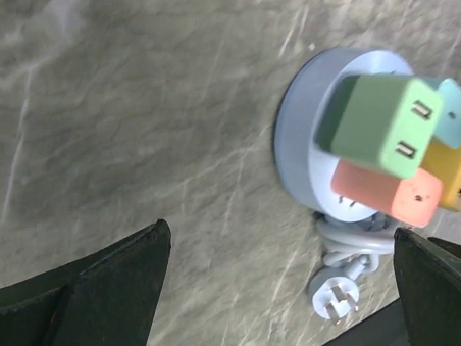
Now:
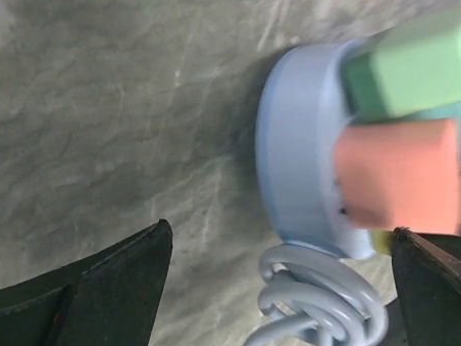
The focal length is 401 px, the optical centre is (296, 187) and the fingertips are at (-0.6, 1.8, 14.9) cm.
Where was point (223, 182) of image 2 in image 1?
[245, 171]
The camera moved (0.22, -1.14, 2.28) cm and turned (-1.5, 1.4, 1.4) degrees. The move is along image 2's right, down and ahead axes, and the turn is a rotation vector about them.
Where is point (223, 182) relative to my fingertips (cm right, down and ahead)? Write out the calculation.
Match in image 1: (245, 171)
Lens distortion: small
With the camera's turn undone = (245, 171) rotated by (1.5, -1.4, -1.4) degrees = (234, 162)
Parallax in y = 162 - 182 = -20 px
Pixels from centre = 162 - 187 = -25 px
Depth = (focal length × move down - pixels from centre × move ahead) / parallax = (401 × (-1.14) - (-25) × 2.28) / (-20) = (-457.14 - (-57)) / (-20) = -400.14 / (-20) = 20.0 cm
Right of the camera = (x - centre x) × depth / focal length = (223 - 296) × 20.0 / 401 = -3.6 cm
Down from the camera = (y - centre y) × depth / focal length = (182 - 187) × 20.0 / 401 = -0.2 cm
Offset = (right, down, depth) - fingertips = (-3.6, -0.2, 20.0) - (-0.6, 1.8, 14.9) = (-3.0, -2.0, 5.1) cm
Between the fingers? no
